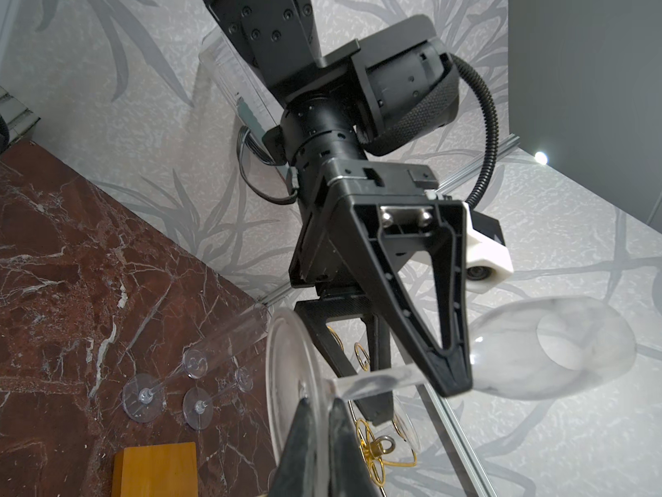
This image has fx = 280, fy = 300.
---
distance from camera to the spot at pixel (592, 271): 64.0 centimetres
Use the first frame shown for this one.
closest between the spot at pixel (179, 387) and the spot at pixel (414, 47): The spot at pixel (414, 47)
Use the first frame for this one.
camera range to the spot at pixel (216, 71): 55.2 centimetres
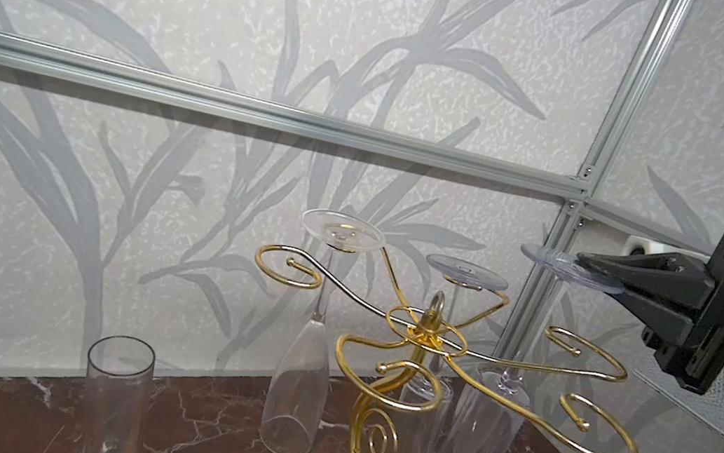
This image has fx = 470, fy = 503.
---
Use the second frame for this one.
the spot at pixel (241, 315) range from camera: 73.2 centimetres
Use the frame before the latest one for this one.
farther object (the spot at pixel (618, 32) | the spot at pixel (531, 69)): The spot at pixel (531, 69)
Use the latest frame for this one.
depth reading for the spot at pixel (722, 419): 64.5 centimetres
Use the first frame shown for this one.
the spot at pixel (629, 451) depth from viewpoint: 48.8 centimetres
